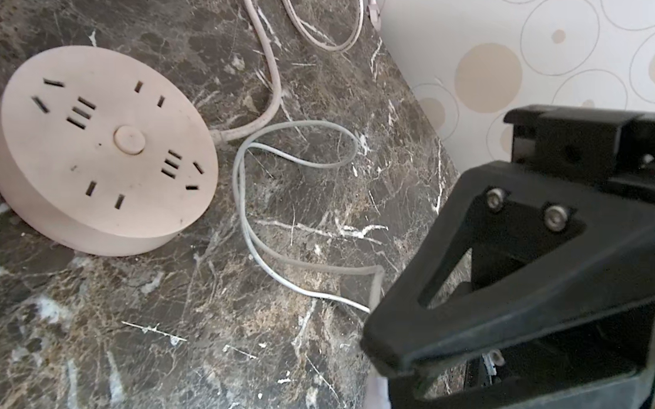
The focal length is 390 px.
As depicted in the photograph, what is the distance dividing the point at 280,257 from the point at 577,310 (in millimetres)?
229

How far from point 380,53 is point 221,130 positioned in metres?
0.353

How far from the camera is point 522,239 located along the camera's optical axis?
0.392 ft

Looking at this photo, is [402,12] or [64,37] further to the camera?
[402,12]

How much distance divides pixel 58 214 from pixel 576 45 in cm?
63.3

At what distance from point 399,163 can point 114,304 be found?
0.359m

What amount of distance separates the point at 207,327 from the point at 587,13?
60.2cm

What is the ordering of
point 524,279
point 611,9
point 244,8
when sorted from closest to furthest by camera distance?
point 524,279 → point 244,8 → point 611,9

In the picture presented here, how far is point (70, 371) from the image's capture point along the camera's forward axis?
7.56 inches

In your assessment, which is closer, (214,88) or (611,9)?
(214,88)

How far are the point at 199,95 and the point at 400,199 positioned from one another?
9.98 inches

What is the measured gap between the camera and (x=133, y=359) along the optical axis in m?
0.211

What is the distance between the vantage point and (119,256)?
0.224 m

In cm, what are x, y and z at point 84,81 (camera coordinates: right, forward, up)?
(-11.8, 21.4, 5.7)

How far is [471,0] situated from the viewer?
569 millimetres

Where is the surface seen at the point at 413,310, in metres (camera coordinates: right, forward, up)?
(0.023, 0.099, -0.026)

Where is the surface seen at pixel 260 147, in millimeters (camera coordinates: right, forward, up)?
(-51, 327, 42)

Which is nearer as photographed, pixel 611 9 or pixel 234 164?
pixel 234 164

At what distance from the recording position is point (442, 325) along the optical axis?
0.093 meters

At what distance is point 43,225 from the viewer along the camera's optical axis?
19.8 centimetres

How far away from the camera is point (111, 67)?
22.8cm

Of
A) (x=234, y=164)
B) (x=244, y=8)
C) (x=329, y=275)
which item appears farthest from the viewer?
(x=244, y=8)

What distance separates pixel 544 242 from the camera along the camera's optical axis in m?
0.113
